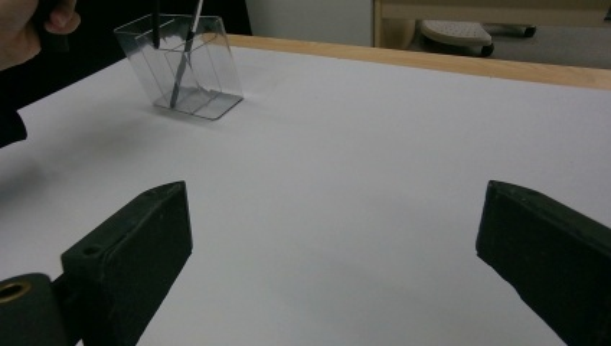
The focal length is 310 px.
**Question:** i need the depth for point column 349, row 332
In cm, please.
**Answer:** Roughly 18.3 cm from the viewpoint.

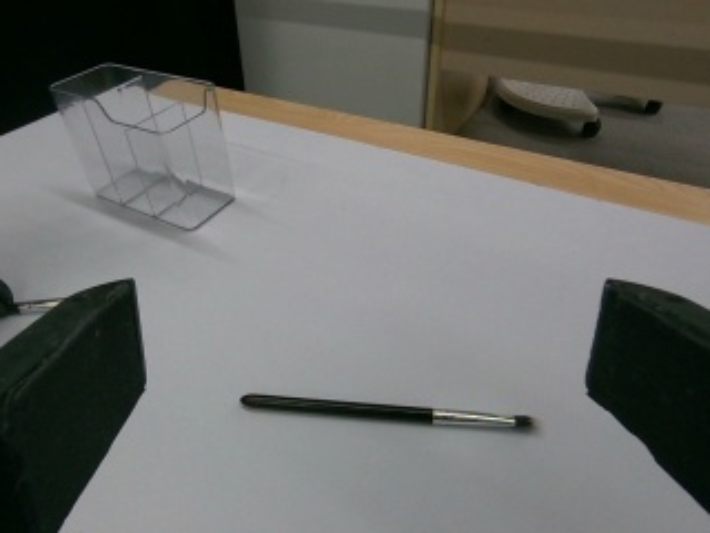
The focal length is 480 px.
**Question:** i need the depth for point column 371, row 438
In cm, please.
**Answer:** Roughly 24.4 cm from the viewpoint.

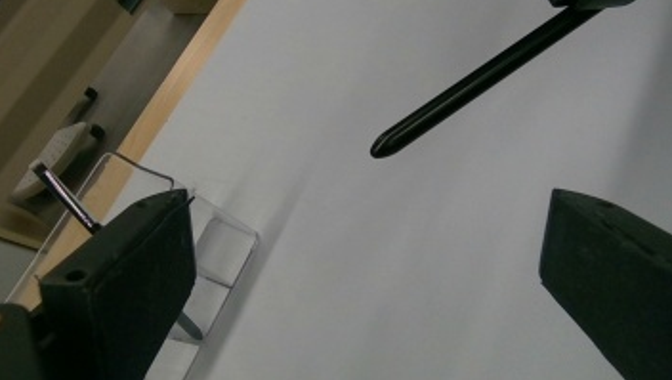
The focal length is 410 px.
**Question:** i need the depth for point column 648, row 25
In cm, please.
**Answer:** Roughly 24.0 cm from the viewpoint.

